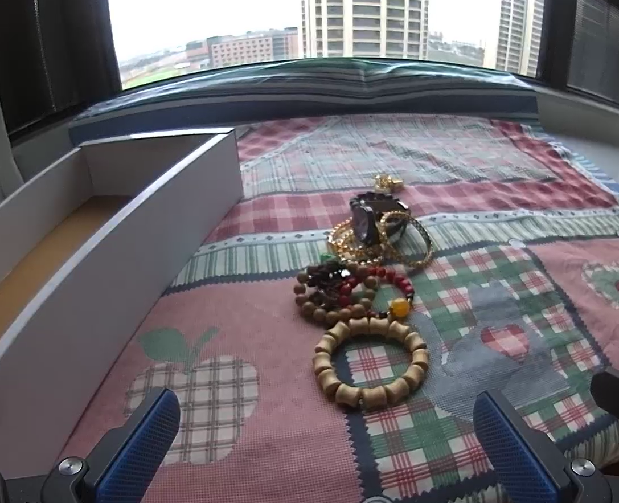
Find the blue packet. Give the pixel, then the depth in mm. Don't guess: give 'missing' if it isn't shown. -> missing
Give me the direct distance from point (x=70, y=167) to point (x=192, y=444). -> 497mm
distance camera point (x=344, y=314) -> 293mm
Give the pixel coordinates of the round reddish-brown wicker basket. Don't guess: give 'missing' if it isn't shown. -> missing
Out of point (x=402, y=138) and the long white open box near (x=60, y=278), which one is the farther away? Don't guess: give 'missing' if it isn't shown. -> Point (x=402, y=138)
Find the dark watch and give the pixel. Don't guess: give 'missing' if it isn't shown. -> (x=369, y=215)
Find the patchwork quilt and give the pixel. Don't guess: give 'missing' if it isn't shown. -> (x=526, y=268)
